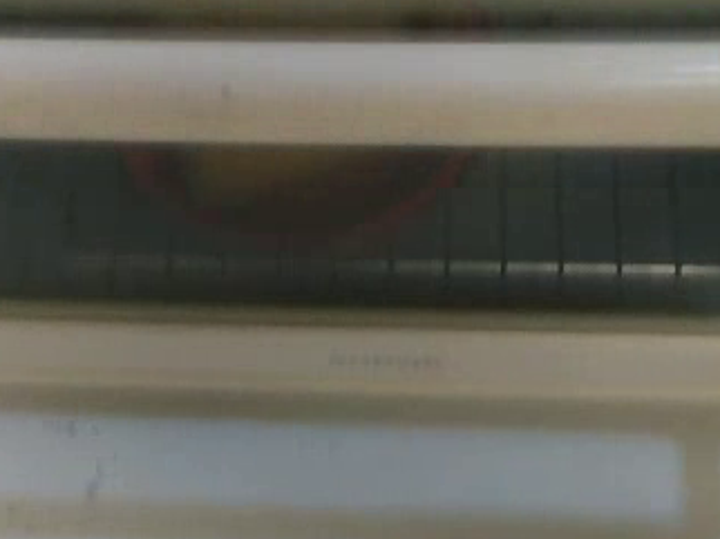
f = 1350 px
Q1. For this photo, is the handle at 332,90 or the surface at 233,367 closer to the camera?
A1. The handle at 332,90

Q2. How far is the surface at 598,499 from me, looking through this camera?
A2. 55.1 centimeters

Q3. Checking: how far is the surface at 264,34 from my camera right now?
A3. 36.2 centimeters

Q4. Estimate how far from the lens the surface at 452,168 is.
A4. 47.7 centimeters

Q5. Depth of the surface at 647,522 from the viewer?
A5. 54.5 centimeters

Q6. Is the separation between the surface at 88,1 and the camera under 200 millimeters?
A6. No

